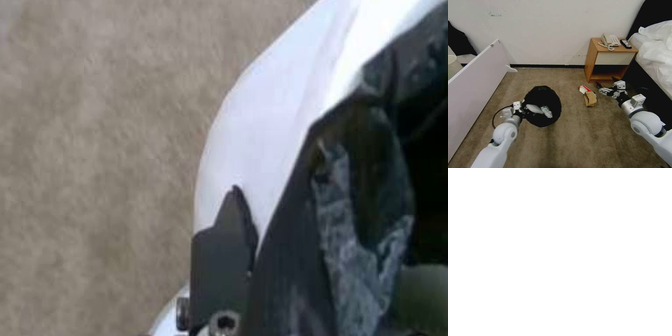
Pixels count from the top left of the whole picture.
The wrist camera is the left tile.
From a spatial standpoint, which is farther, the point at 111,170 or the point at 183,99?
the point at 183,99

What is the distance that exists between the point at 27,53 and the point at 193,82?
21.6 centimetres

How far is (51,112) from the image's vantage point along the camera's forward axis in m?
0.513

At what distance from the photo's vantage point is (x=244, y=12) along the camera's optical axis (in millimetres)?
711

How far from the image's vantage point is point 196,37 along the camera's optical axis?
649 mm

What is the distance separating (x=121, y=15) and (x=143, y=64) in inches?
3.21

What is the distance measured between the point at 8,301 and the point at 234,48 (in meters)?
0.415

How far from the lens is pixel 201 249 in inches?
6.91

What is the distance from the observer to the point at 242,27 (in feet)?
2.259

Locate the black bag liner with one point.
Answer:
(325,240)

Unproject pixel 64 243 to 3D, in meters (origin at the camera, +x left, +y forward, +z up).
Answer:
(0.165, 0.433, -0.058)

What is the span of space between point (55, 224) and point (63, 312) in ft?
0.253

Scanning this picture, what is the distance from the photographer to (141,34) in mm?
624

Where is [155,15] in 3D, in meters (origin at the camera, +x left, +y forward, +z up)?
(0.102, 0.652, 0.169)

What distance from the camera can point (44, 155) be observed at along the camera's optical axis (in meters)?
0.480

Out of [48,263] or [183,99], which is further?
[183,99]

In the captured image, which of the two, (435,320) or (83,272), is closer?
(435,320)

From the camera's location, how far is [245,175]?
0.655 feet
